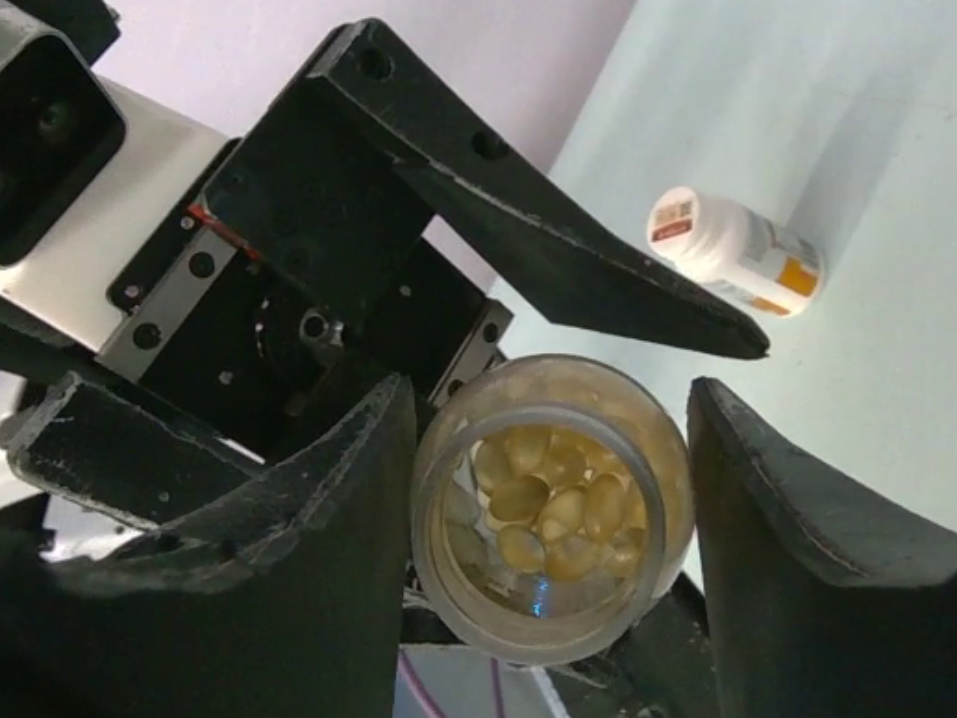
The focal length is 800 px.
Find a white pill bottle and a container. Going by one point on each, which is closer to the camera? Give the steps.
White pill bottle: pixel (737, 254), depth ≈ 43.0 cm
Container: pixel (552, 476), depth ≈ 13.1 cm
Compare the depths: 13.1 < 43.0
Closer to the camera: container
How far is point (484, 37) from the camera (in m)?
0.727
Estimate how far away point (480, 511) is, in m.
0.130
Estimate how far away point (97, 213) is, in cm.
17.7
